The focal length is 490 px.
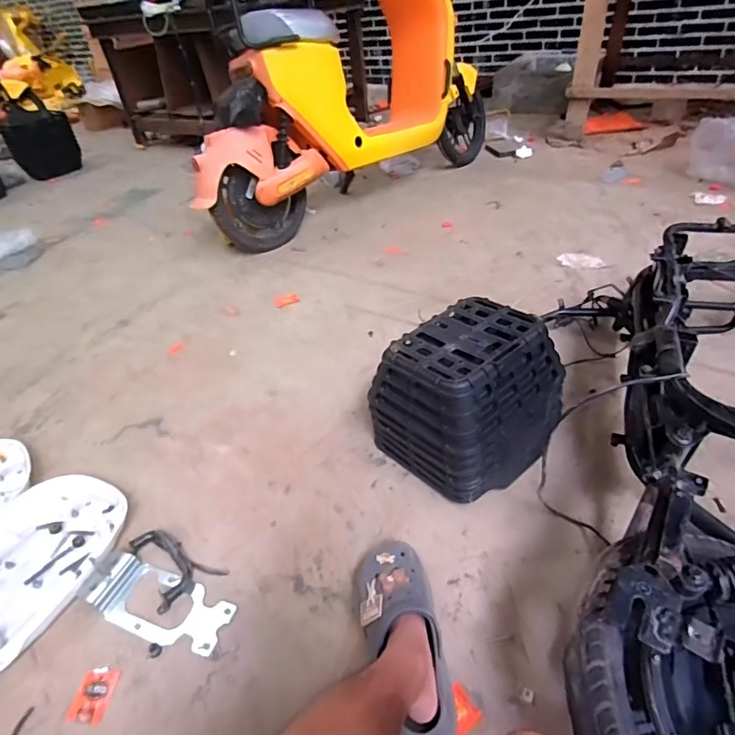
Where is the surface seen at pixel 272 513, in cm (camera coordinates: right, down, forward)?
(-17.6, 27.1, 91.7)

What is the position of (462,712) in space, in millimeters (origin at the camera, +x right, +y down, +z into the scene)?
(124, 452, 644)

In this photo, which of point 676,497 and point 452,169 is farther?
point 452,169

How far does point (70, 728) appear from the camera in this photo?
2.190 feet

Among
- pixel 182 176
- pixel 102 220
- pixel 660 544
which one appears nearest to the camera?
pixel 660 544

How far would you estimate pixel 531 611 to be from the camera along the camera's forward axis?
734 mm

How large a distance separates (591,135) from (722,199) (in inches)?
37.09

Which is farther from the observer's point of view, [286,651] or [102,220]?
[102,220]

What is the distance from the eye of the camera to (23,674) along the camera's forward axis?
72.2 centimetres

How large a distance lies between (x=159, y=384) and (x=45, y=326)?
1.743 ft

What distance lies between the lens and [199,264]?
1755 mm

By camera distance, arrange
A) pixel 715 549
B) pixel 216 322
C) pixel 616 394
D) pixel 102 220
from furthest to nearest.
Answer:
pixel 102 220 → pixel 216 322 → pixel 616 394 → pixel 715 549

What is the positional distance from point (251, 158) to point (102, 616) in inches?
53.19

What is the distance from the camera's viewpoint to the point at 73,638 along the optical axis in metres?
0.760

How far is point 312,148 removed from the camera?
5.701ft

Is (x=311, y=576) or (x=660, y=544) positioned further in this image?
(x=311, y=576)

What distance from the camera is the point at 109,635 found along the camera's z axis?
76.1 centimetres

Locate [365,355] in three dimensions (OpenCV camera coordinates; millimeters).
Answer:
(-5, -30, 1242)

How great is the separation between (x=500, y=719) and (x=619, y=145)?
2536 mm

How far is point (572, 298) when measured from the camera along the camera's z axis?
142.1 centimetres

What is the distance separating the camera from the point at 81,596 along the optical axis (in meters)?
0.799

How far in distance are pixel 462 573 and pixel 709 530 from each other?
1.286 ft

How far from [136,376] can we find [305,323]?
0.469 metres
